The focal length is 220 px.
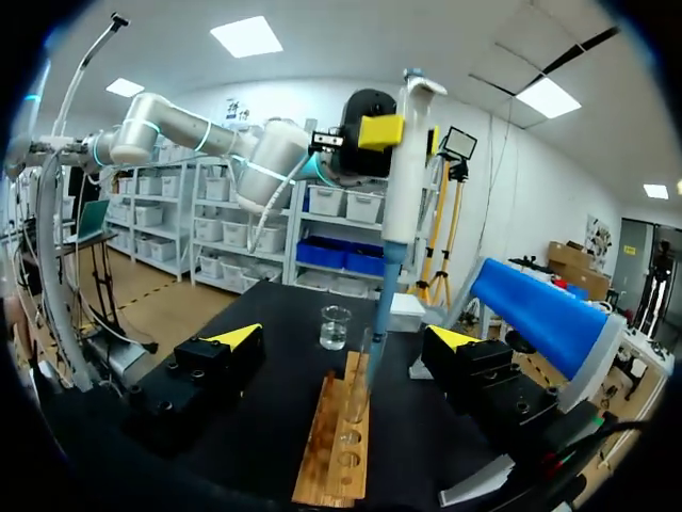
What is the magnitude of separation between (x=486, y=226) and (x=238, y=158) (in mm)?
2615

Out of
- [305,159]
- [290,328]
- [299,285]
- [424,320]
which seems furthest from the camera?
[299,285]

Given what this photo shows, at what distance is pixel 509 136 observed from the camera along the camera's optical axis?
2067 mm

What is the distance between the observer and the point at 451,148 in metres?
1.48

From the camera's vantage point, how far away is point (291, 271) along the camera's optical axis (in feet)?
6.47

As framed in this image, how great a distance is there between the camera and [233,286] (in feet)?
6.76

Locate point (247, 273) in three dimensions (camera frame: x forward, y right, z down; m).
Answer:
(2.000, -0.934, 0.233)

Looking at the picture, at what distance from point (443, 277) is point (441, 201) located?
74.2 centimetres

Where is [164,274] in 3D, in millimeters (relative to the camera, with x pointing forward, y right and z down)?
(2146, -2280, 321)

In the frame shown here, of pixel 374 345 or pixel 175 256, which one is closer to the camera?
pixel 374 345

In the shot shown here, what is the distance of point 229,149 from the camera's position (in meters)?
0.58

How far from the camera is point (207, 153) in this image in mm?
546

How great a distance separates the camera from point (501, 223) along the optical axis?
2270 mm

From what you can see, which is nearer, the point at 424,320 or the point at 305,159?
the point at 305,159

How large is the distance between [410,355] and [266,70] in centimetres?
304.9

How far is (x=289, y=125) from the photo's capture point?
1.112ft

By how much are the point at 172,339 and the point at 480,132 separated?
12.139 feet

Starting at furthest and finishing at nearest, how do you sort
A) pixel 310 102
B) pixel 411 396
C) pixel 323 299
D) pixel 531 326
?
pixel 310 102 → pixel 323 299 → pixel 411 396 → pixel 531 326

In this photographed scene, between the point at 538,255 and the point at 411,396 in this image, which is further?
the point at 538,255

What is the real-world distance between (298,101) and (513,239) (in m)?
3.12

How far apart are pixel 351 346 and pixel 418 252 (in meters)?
1.95

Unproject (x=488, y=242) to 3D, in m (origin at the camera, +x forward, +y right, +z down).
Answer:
(2.319, 1.720, -0.078)

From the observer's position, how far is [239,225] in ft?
6.38
